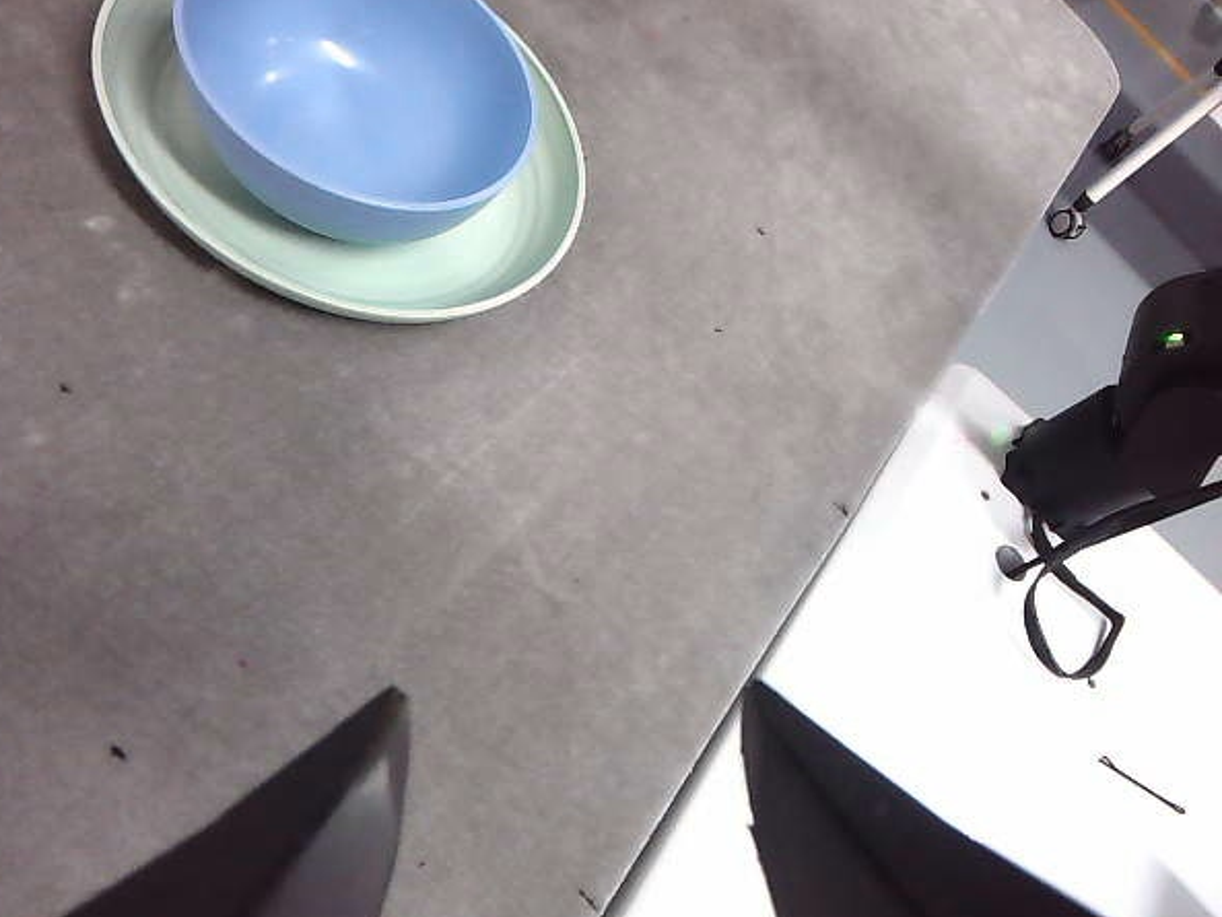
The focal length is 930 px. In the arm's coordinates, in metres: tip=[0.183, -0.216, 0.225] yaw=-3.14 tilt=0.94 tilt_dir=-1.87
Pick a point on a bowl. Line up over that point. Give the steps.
Bowl: at (357, 108)
Spot straight below the gripper: (334, 896)
Gap right in the image ≈ -0.034 m (measured in the arm's xy plane; from this camera angle, the point appears right of the landing spot)
Gap up in the image ≈ 0.312 m
Image right, in the arm's axes = (cos(yaw), sin(yaw)) = (cos(-3.14), sin(-3.14)) = (-1.000, -0.002)
Image up, in the arm's axes = (-sin(yaw), cos(yaw)) = (0.002, -1.000)
Move = gap right × image right + gap up × image up = -0.034 × (-1.000, -0.002) + 0.312 × (0.002, -1.000) = (0.035, -0.312) m
New position = tip + move = (0.183, -0.216) + (0.035, -0.312) = (0.218, -0.528) m
Distance to move = √(0.035² + (-0.312)²) = 0.314 m
Lined up already (within 0.02 m)? 0.314 ≥ 0.02, so no
